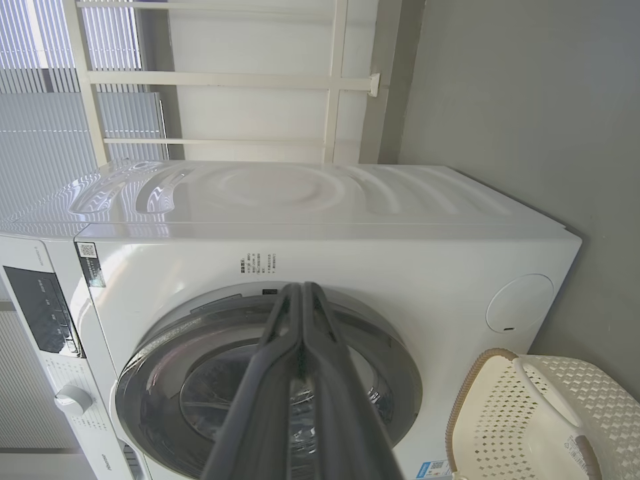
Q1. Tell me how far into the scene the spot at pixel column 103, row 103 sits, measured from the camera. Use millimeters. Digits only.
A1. 870

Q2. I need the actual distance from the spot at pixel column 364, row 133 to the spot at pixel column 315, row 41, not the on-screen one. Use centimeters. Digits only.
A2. 29.2

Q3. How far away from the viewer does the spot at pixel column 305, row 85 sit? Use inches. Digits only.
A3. 35.2

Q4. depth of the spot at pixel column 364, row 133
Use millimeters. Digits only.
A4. 983

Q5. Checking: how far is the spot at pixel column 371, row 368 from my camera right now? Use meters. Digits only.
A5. 0.452

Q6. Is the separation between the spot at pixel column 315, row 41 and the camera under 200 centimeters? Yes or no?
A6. yes

